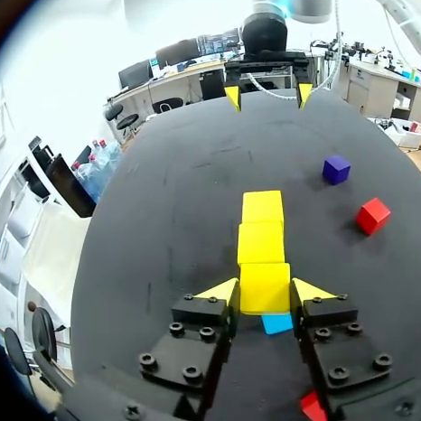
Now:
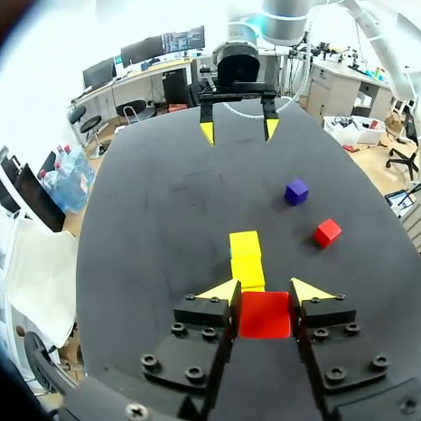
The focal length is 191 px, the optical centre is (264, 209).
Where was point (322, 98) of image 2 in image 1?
[361, 99]
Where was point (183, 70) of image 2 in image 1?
[220, 71]
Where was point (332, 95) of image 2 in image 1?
[370, 96]
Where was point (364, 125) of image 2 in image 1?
[404, 127]
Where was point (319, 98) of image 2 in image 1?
[358, 99]
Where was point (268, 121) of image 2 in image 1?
[301, 86]
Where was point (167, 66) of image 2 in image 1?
[204, 67]
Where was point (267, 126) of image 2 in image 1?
[300, 92]
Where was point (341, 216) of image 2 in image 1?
[389, 198]
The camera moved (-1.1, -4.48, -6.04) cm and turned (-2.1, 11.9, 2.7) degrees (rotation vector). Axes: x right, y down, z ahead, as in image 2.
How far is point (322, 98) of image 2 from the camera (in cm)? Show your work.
Same point in image 1: (361, 99)
Lens distortion: too large to triangulate
Depth by eye: about 170.9 cm
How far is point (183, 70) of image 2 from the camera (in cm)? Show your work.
Same point in image 1: (220, 71)
Lens distortion: too large to triangulate
Depth by eye: about 163.8 cm
